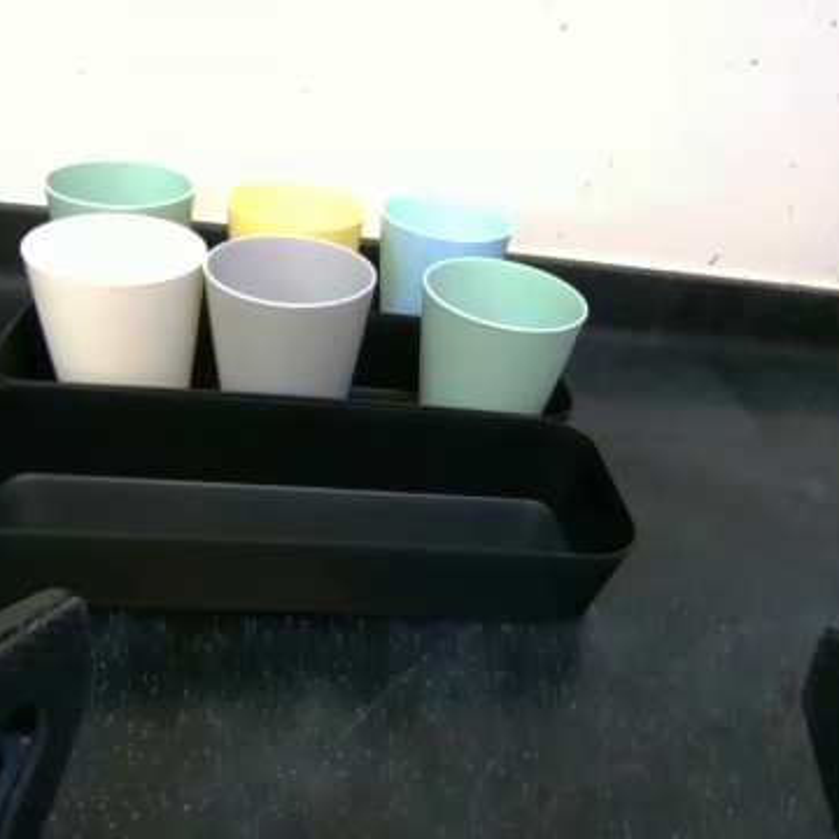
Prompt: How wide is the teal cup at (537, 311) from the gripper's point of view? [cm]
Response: Something like 6.6 centimetres.

